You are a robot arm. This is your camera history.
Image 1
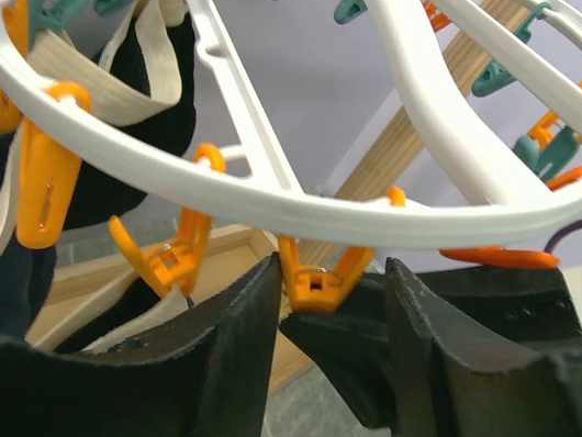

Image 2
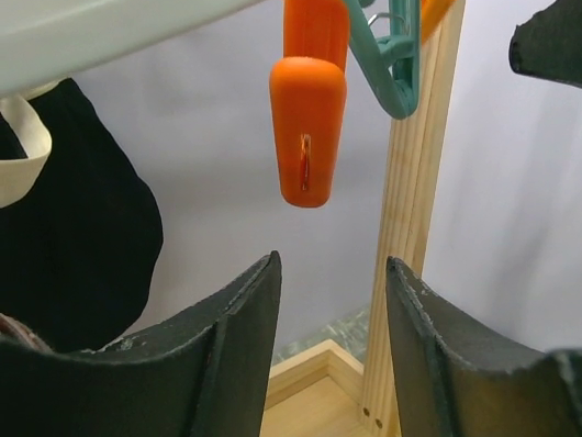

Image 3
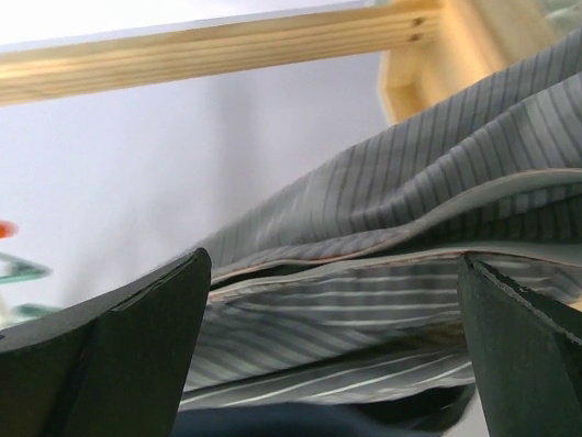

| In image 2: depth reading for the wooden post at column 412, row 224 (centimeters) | 38.3 |
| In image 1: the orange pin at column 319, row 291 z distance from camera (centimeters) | 15.8 |
